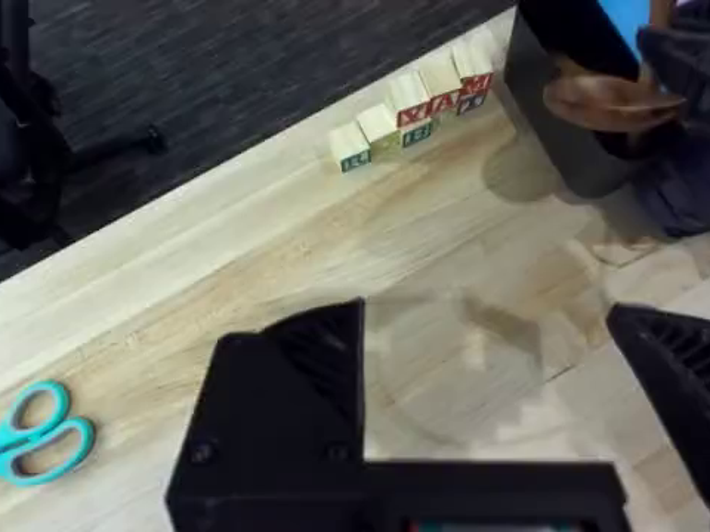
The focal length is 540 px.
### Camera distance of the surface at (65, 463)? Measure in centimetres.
43.6 centimetres

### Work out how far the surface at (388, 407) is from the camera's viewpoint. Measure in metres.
0.449 metres

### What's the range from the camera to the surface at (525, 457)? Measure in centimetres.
43.6 centimetres

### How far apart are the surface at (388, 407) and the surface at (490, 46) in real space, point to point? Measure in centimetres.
35.7 centimetres

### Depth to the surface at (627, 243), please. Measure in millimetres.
476 millimetres

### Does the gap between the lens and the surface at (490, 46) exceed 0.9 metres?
Nope

